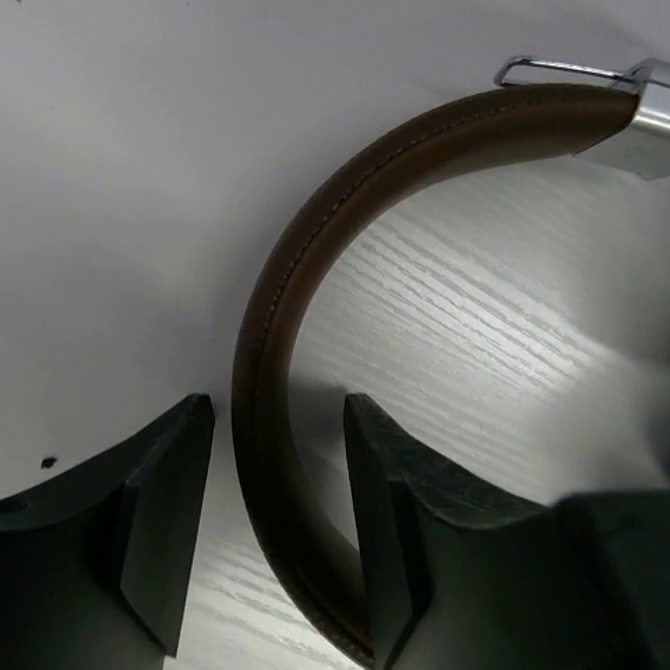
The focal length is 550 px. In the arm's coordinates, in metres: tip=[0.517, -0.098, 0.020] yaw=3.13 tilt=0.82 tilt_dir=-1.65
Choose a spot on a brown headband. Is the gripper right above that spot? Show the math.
Brown headband: at (507, 126)
Going straight down, the gripper lands at: (274, 402)
Error right in the image ≈ 0.046 m
Error up in the image ≈ 0.064 m
Image right, in the arm's axes = (cos(yaw), sin(yaw)) = (cos(3.13), sin(3.13)) = (-1.000, 0.012)
Image up, in the arm's axes = (-sin(yaw), cos(yaw)) = (-0.012, -1.000)
Move = error right × image right + error up × image up = 0.046 × (-1.000, 0.012) + 0.064 × (-0.012, -1.000) = (-0.047, -0.063) m
Target = tip + move = (0.517, -0.098) + (-0.047, -0.063) = (0.470, -0.161) m
Distance to move = √((-0.047)² + (-0.063)²) = 0.079 m
Lined up (within 0.02 m)? 0.079 ≥ 0.02, so no
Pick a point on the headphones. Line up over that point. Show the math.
Headphones: at (665, 119)
Going straight down, the gripper lands at: (274, 402)
Error right in the image ≈ 0.079 m
Error up in the image ≈ 0.065 m
Image right, in the arm's axes = (cos(yaw), sin(yaw)) = (cos(3.13), sin(3.13)) = (-1.000, 0.012)
Image up, in the arm's axes = (-sin(yaw), cos(yaw)) = (-0.012, -1.000)
Move = error right × image right + error up × image up = 0.079 × (-1.000, 0.012) + 0.065 × (-0.012, -1.000) = (-0.080, -0.064) m
Target = tip + move = (0.517, -0.098) + (-0.080, -0.064) = (0.437, -0.162) m
Distance to move = √((-0.080)² + (-0.064)²) = 0.102 m
Lined up before moving (within 0.02 m)? 0.102 ≥ 0.02, so no
